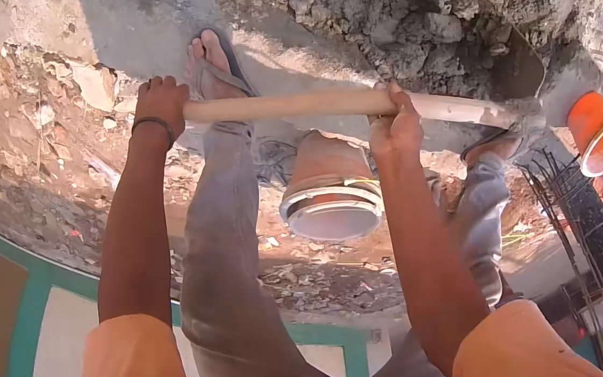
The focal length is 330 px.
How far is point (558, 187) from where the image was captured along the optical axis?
950mm

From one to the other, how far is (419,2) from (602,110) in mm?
588

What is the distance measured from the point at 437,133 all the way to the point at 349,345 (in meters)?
2.24

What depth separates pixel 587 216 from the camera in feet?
3.49

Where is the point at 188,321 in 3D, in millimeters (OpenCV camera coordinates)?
(-156, 184, 408)

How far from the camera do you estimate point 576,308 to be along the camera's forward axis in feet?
8.50

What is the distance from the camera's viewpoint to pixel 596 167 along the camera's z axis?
2.311 ft

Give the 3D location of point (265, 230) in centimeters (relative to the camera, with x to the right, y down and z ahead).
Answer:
(-16.3, 18.9, 148.3)

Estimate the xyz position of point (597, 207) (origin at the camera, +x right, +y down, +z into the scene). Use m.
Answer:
(1.358, 0.152, 1.077)

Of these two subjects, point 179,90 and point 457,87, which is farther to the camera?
point 457,87

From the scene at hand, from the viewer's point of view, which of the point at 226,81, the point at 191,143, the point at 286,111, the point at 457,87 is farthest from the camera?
the point at 191,143

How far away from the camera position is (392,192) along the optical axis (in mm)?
423

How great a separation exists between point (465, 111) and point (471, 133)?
1.476 feet

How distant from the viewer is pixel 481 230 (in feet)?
2.11

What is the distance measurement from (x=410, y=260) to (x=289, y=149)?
2.350 feet

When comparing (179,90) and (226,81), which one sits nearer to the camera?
(179,90)

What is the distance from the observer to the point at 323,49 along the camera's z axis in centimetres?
69.8

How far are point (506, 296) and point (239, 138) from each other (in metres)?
0.97

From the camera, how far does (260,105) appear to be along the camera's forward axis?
0.48 m

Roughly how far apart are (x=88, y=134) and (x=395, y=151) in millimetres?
1092

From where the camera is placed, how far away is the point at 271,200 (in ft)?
4.29

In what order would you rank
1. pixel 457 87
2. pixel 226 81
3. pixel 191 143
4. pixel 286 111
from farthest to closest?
pixel 191 143 > pixel 457 87 > pixel 226 81 > pixel 286 111

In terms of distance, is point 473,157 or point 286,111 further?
point 473,157
